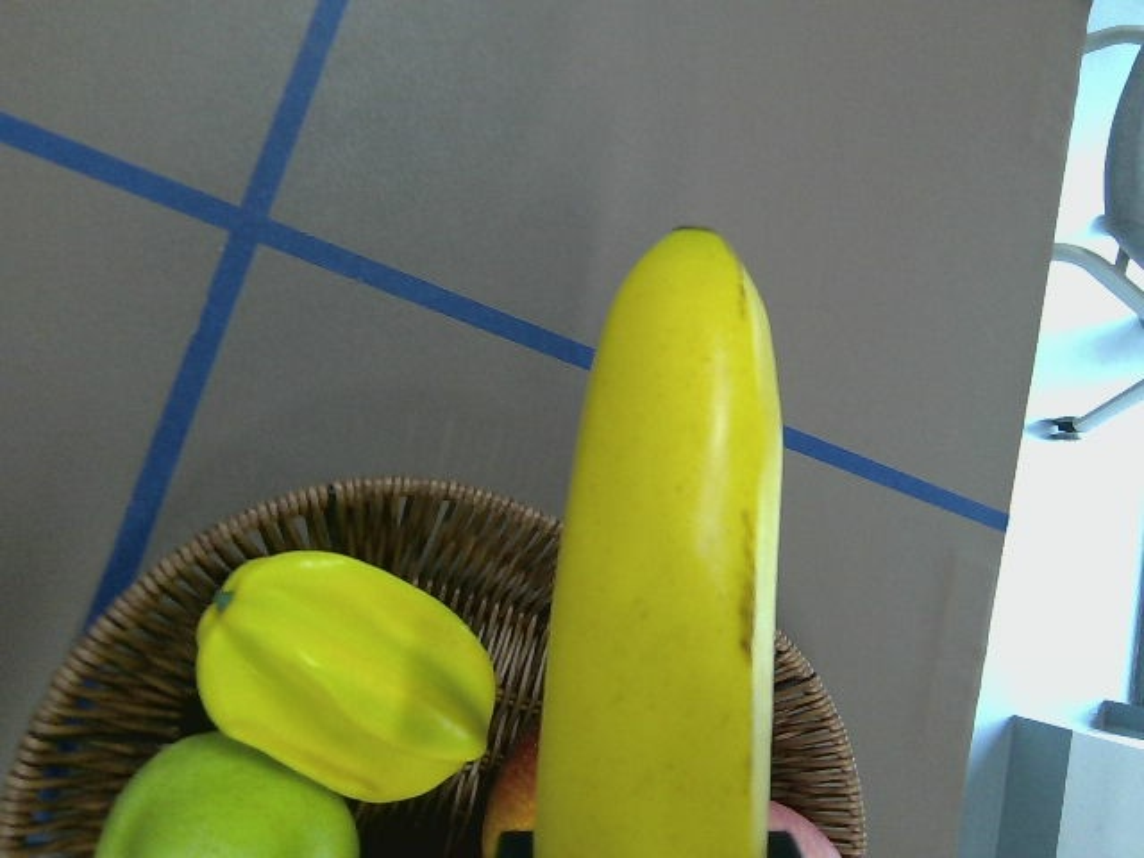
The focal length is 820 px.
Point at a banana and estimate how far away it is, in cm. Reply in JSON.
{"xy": [662, 639], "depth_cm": 12.3}
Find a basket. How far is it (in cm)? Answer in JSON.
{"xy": [471, 546], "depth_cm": 31.3}
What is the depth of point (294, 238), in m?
0.323
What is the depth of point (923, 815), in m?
0.415
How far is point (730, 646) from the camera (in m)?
0.124
